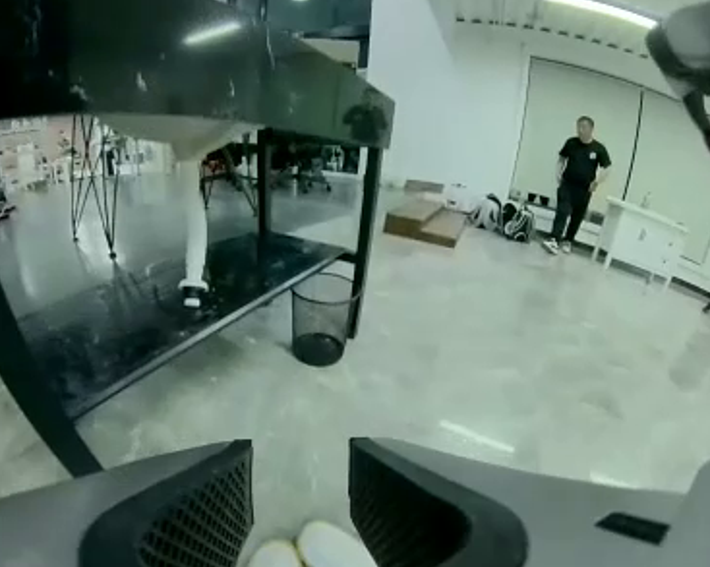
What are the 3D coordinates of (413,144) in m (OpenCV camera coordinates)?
(0.942, -2.154, 4.381)

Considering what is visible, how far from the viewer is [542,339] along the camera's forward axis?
4.404ft

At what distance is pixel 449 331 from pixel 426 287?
46.3 cm

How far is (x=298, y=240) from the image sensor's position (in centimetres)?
102.5

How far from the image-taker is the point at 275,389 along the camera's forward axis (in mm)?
803

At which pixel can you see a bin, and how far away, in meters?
(320, 322), 0.896 meters

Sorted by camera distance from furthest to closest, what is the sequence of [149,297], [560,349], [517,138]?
[517,138]
[560,349]
[149,297]

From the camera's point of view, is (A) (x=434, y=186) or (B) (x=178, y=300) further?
(A) (x=434, y=186)

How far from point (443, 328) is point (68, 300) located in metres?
1.328

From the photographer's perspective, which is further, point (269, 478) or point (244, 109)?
point (269, 478)

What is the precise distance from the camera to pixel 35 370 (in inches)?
6.86

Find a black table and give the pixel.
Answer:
(124, 39)

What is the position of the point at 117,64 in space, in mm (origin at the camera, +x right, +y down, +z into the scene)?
(-195, -197, 169)

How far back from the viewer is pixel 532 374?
1071mm

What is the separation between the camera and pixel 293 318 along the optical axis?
93.6 cm

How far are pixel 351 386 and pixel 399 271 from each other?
1107 millimetres

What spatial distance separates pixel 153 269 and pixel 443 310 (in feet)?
4.161

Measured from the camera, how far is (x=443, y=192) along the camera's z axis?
447.8cm

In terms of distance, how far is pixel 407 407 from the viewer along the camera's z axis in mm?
834
